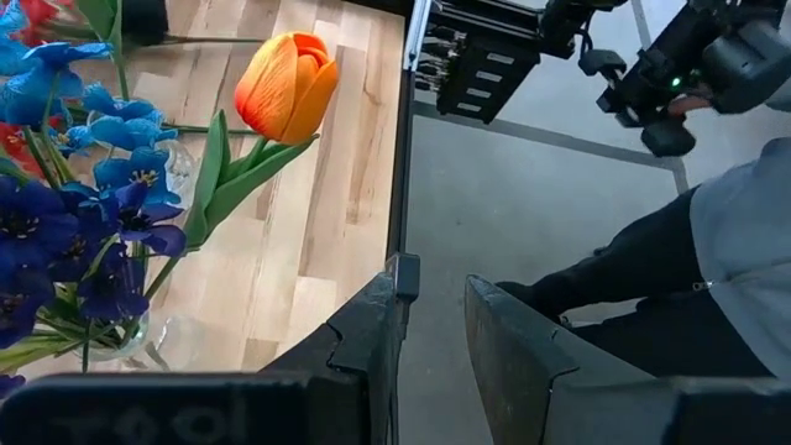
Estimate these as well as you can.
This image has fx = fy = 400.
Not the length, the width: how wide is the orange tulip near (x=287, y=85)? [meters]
0.032

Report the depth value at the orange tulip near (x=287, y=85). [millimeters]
146

